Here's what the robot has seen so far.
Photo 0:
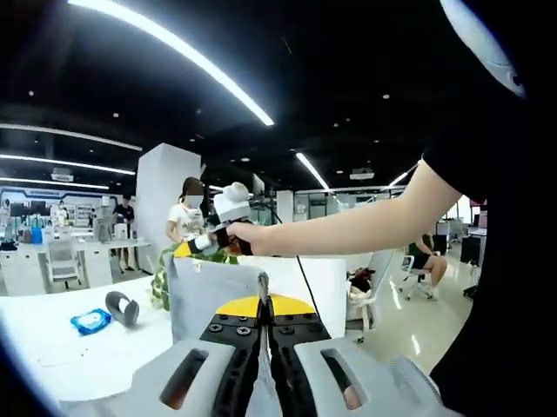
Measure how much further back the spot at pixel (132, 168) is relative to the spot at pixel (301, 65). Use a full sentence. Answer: Compared with the spot at pixel (301, 65), the spot at pixel (132, 168) is farther from the lens by 2.23 meters.
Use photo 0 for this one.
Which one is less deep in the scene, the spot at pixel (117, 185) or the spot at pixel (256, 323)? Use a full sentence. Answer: Of the spot at pixel (117, 185) and the spot at pixel (256, 323), the lower depth value goes to the spot at pixel (256, 323).
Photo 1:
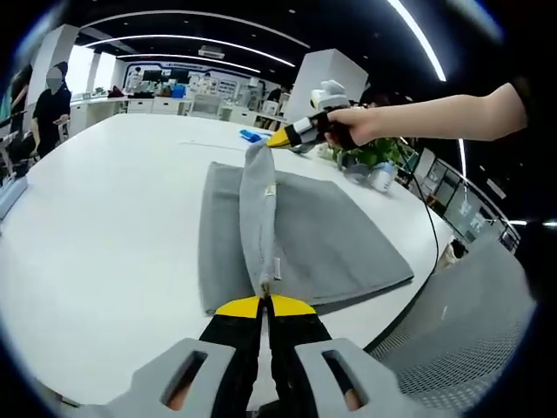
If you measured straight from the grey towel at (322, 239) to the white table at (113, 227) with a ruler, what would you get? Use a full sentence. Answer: The vector from the grey towel at (322, 239) to the white table at (113, 227) has a length of 0.29 meters.
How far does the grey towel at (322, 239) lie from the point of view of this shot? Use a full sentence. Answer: The camera is separated from the grey towel at (322, 239) by 0.27 meters.
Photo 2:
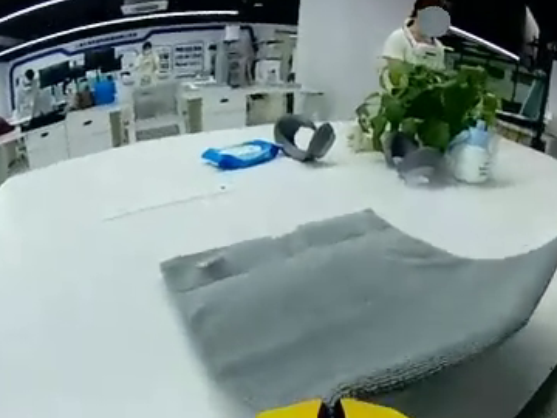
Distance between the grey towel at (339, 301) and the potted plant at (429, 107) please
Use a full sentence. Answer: The Euclidean distance from the grey towel at (339, 301) to the potted plant at (429, 107) measures 0.59 meters.
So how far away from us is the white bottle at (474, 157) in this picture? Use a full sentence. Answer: Seen from the camera, the white bottle at (474, 157) lies at a depth of 0.68 meters.
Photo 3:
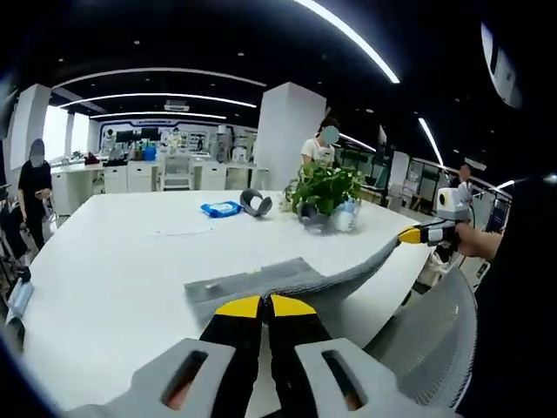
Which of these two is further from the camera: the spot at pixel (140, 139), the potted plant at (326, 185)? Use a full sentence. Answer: Depth comparison of the spot at pixel (140, 139) and the potted plant at (326, 185): the farther is the spot at pixel (140, 139).
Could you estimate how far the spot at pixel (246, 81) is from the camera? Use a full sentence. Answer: The distance from the camera to the spot at pixel (246, 81) is 3.42 meters.
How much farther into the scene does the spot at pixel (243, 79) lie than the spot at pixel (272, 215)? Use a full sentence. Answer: Compared with the spot at pixel (272, 215), the spot at pixel (243, 79) is farther from the lens by 2.43 meters.
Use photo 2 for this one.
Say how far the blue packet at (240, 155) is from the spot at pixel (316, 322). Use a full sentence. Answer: The distance of the blue packet at (240, 155) from the spot at pixel (316, 322) is about 0.55 meters.
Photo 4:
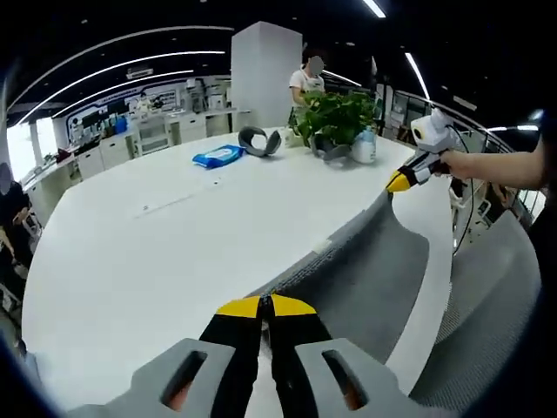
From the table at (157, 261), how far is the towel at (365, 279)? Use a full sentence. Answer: As the crow flies, the table at (157, 261) to the towel at (365, 279) is 0.33 meters.
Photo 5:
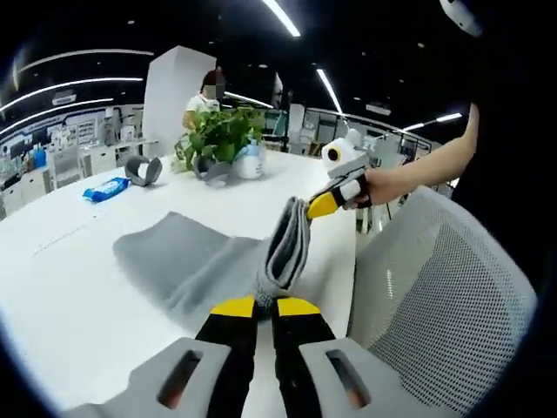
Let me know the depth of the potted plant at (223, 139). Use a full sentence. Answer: Relative to the camera, the potted plant at (223, 139) sits at a depth of 0.63 meters.
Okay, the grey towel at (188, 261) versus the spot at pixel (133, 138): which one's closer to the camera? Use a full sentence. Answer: Comparing how far the grey towel at (188, 261) and the spot at pixel (133, 138) are from the camera, the nearer is the grey towel at (188, 261).
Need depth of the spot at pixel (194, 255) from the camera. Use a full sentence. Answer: The estimated depth of the spot at pixel (194, 255) from the camera is 0.26 meters.
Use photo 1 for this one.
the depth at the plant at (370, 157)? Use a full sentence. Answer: Looking through the camera, the plant at (370, 157) is about 0.68 meters away.
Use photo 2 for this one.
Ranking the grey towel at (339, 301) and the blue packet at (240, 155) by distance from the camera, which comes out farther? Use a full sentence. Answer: As for the grey towel at (339, 301) and the blue packet at (240, 155), the farther away is the blue packet.
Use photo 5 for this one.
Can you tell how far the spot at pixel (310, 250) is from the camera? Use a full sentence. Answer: The camera sees the spot at pixel (310, 250) at a depth of 0.35 meters.
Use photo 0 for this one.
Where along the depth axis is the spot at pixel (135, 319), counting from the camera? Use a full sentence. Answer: The z-distance from the camera to the spot at pixel (135, 319) is 0.44 meters.
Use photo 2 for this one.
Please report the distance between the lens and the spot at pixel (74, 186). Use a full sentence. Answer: The spot at pixel (74, 186) lies at roughly 0.71 meters from the camera.
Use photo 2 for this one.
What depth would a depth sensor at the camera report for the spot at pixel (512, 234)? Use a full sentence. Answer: As far as I can tell, the spot at pixel (512, 234) is 0.48 meters from the camera.
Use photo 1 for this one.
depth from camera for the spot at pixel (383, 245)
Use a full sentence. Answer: Along the camera's viewing axis, the spot at pixel (383, 245) is 0.33 meters out.
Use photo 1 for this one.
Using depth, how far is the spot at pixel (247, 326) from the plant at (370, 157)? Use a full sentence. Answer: The estimated distance from the plant at (370, 157) to the spot at pixel (247, 326) is 0.80 meters.
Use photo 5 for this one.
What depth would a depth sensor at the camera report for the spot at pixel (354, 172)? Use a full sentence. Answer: The spot at pixel (354, 172) appears at a camera distance of 0.28 meters.
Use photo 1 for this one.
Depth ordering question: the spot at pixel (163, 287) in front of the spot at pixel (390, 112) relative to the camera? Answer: Yes
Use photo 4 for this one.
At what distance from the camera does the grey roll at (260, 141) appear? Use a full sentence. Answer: The distance from the camera to the grey roll at (260, 141) comes out to 0.85 meters.
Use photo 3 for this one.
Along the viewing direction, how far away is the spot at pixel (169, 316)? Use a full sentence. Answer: In camera coordinates, the spot at pixel (169, 316) has a depth of 0.26 meters.
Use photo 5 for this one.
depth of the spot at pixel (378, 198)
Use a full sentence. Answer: Seen from the camera, the spot at pixel (378, 198) lies at a depth of 0.30 meters.
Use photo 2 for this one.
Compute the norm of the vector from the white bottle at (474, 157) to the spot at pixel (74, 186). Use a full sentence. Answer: distance from the white bottle at (474, 157) to the spot at pixel (74, 186) is roughly 0.98 meters
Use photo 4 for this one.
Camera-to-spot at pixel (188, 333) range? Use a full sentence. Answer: Relative to the camera, the spot at pixel (188, 333) sits at a depth of 0.17 meters.
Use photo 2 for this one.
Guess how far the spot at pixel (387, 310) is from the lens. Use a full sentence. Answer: From where the picture was taken, the spot at pixel (387, 310) is about 0.30 meters away.
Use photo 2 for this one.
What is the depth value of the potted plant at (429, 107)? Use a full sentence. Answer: In camera coordinates, the potted plant at (429, 107) has a depth of 0.70 meters.
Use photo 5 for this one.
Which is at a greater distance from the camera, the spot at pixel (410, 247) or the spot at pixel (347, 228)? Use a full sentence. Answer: Of the spot at pixel (410, 247) and the spot at pixel (347, 228), the more distant from the viewpoint is the spot at pixel (347, 228).
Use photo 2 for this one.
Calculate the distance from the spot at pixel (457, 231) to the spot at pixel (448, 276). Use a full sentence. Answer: Measured in 3D, the distance from the spot at pixel (457, 231) to the spot at pixel (448, 276) is 0.20 meters.
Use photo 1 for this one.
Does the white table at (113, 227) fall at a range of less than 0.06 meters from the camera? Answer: No
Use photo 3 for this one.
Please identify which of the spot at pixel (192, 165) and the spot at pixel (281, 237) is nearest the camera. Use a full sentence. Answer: Measured from the camera, the closer of the spot at pixel (192, 165) and the spot at pixel (281, 237) is the spot at pixel (281, 237).
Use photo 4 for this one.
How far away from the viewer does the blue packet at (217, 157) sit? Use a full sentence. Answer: The distance between the lens and the blue packet at (217, 157) is 0.59 meters.
